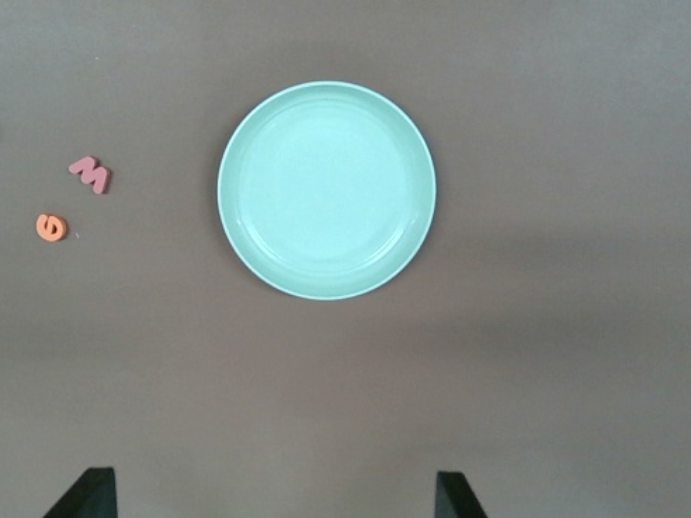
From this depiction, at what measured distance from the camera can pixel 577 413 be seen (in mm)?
603

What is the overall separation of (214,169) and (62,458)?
0.371m

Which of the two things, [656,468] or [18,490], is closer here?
[18,490]

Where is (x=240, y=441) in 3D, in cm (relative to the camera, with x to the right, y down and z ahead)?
(-11.6, 20.2, 58.8)

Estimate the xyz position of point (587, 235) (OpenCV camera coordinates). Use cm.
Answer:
(23.8, -2.3, 54.9)

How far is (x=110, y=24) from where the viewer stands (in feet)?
1.544

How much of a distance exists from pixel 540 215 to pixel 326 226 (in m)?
0.208

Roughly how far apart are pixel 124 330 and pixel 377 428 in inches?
11.42

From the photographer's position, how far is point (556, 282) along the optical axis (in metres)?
0.560

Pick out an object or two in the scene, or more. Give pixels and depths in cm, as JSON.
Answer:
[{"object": "green plate", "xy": [326, 190], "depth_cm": 51.6}]

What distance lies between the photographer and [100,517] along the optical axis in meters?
0.133

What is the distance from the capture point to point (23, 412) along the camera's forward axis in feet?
1.847

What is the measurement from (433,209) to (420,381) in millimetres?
191

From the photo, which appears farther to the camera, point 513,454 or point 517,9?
point 513,454

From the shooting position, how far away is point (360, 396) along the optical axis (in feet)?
1.906

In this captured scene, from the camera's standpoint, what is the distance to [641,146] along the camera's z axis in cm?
52.9

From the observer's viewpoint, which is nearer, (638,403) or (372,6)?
(372,6)

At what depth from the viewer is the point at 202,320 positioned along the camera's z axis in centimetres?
54.8
